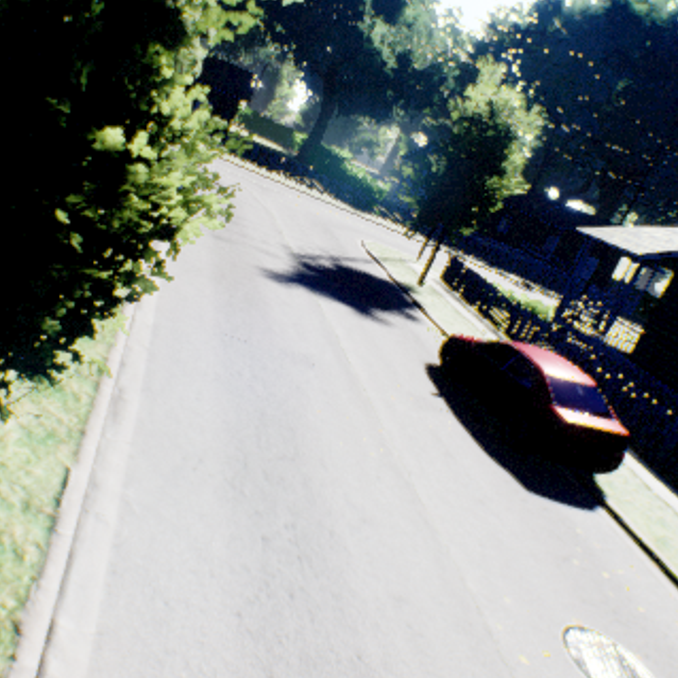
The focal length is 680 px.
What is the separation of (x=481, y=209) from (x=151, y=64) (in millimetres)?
21613

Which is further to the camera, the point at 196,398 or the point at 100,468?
the point at 196,398

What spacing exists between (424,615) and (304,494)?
192 centimetres

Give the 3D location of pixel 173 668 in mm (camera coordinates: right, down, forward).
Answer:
(-1239, 2402, 5367)

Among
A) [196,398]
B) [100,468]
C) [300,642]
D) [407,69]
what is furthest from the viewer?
[407,69]

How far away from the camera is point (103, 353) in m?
9.18

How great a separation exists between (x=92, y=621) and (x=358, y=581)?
2864 millimetres

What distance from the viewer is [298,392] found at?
11.3 metres

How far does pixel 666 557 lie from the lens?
11472 mm

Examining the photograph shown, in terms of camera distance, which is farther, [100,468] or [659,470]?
[659,470]

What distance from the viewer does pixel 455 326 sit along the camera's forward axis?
21595mm

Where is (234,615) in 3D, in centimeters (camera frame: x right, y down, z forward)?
(-90, 232, 614)

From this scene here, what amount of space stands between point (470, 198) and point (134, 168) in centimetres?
2083

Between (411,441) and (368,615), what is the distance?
186 inches

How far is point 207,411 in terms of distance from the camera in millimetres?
9278

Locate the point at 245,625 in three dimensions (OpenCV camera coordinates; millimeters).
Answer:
(-799, 2377, 6084)

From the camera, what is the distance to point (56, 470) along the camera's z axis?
6.57 metres

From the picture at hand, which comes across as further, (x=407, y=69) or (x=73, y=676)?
(x=407, y=69)

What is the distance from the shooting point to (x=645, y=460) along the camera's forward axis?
650 inches

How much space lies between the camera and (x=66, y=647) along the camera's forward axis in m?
5.11

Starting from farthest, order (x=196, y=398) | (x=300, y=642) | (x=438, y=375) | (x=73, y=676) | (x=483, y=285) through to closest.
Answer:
(x=483, y=285) → (x=438, y=375) → (x=196, y=398) → (x=300, y=642) → (x=73, y=676)

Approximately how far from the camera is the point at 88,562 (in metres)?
5.91

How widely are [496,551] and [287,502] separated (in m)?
3.00
